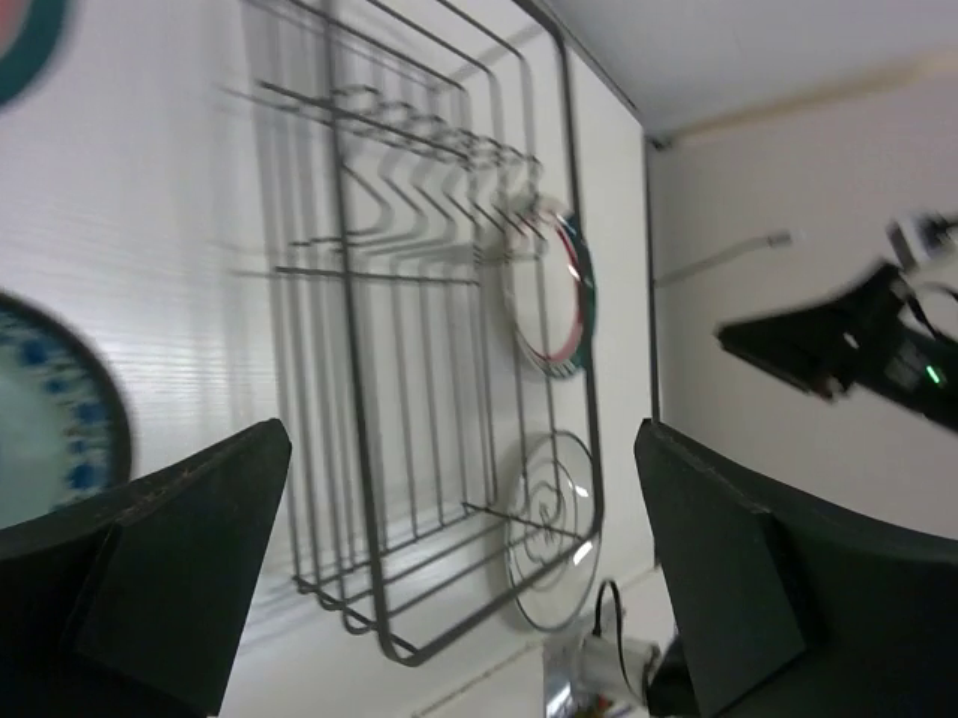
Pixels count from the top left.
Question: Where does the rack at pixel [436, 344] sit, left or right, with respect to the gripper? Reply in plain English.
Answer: Relative to my fingers, the rack at pixel [436, 344] is on my left.

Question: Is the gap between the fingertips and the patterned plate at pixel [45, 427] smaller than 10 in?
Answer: yes

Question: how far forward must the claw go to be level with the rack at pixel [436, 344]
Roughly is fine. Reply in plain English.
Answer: Ignoring sideways offset, the rack at pixel [436, 344] is ahead of the fingertips along the gripper's pointing direction by 24 cm.

